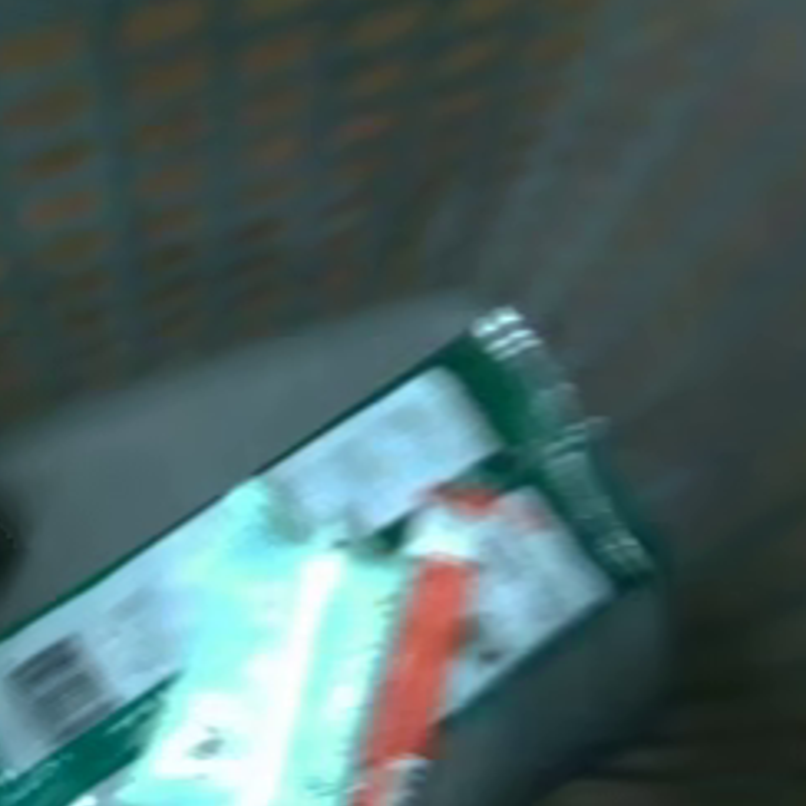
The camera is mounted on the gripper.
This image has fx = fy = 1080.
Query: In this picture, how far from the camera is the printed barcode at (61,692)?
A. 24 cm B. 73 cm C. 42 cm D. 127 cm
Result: C
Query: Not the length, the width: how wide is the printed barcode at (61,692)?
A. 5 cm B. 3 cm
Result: B
